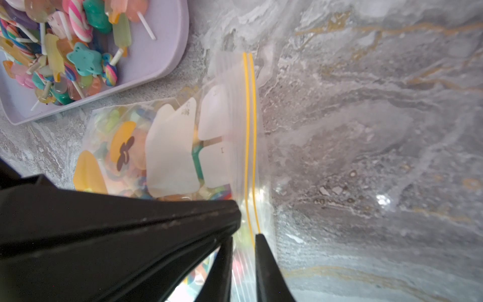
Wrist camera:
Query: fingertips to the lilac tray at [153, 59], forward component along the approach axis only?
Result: 3.5 inches.
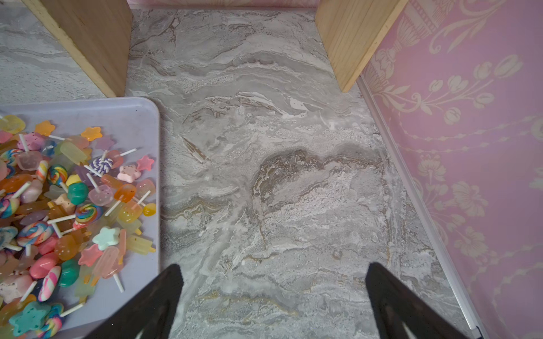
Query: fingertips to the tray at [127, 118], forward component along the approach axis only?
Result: 8.5 inches.
